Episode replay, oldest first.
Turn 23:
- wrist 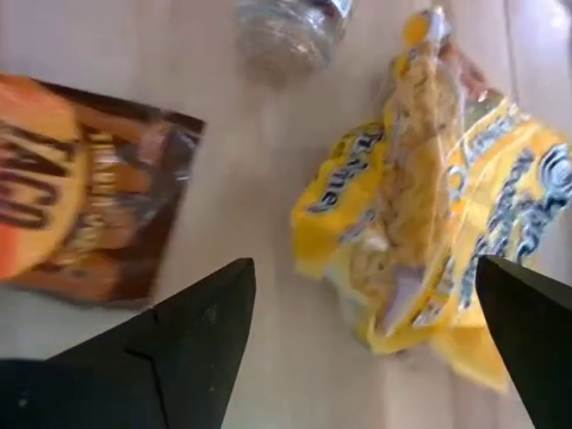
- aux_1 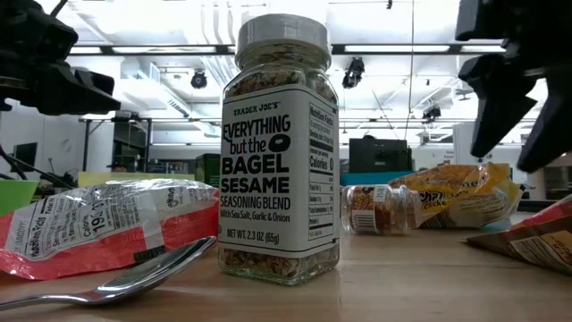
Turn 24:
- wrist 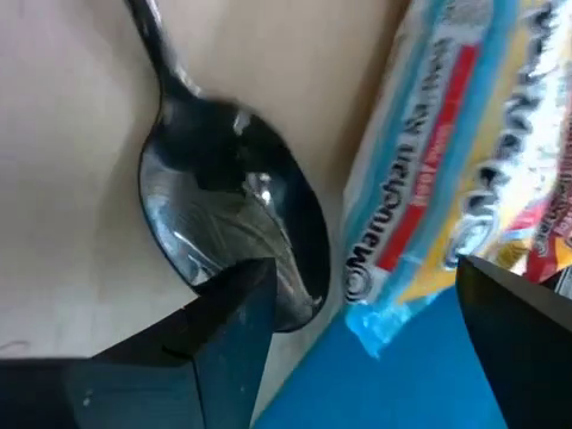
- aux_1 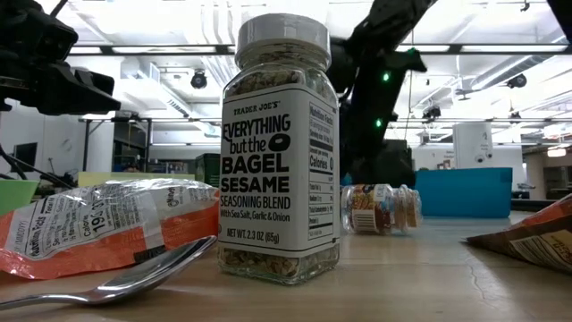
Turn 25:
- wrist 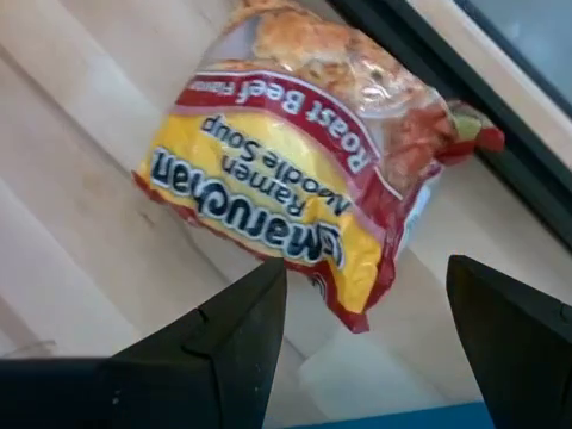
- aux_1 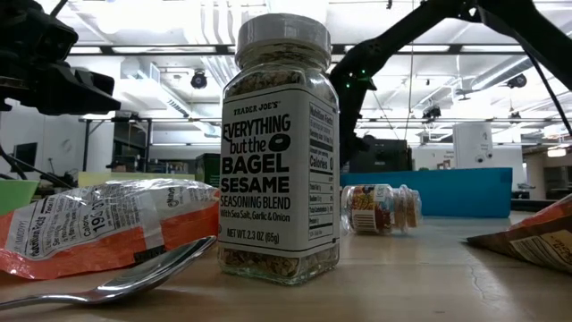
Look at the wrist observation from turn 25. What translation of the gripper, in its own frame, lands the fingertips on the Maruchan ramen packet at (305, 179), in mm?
Head 23 mm left, 17 mm up and 42 mm forward.
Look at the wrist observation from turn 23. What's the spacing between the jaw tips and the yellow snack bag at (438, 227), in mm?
approx 33 mm
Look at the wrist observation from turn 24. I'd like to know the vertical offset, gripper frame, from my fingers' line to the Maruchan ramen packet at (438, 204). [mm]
Nudge it 19 mm up.
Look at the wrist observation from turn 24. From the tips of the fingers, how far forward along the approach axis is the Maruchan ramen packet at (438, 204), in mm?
11 mm from the fingertips.
